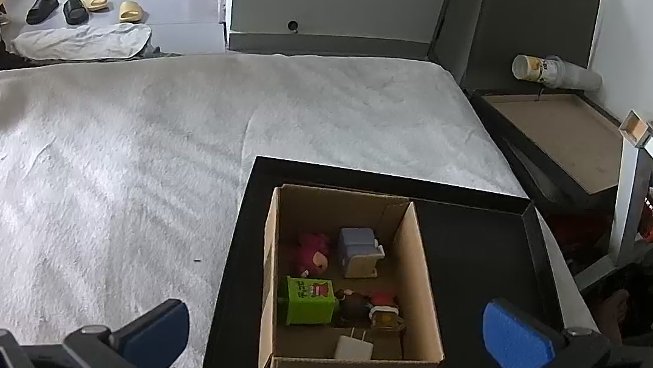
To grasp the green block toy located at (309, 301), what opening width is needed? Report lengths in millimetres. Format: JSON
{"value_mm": 47}

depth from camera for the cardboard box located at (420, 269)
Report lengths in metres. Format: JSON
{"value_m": 0.422}

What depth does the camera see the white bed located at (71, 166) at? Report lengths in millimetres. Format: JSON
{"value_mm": 500}

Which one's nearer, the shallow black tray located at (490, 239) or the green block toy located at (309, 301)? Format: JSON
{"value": "green block toy"}

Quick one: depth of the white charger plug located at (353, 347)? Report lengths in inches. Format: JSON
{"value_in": 15.8}

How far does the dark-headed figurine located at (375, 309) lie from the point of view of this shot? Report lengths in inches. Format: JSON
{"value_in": 17.0}

